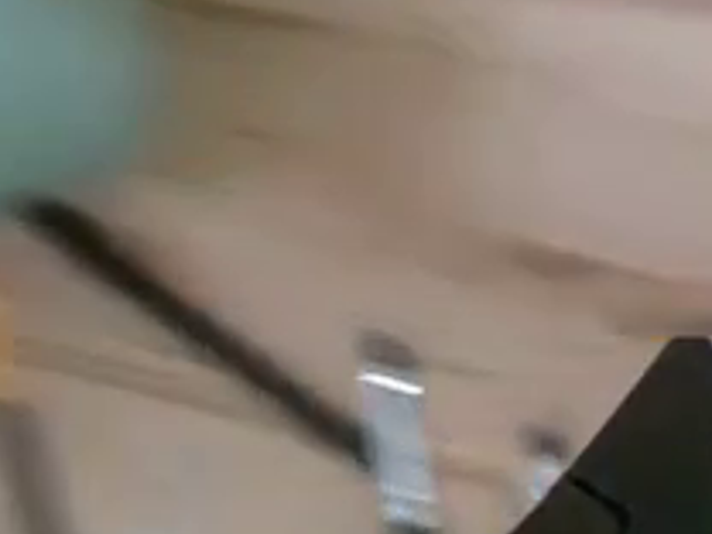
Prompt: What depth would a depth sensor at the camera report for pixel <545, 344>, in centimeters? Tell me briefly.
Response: It's 20.2 cm away.

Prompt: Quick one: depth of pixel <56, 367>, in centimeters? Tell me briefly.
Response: It's 27.6 cm away.

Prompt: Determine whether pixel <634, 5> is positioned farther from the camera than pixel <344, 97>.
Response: no

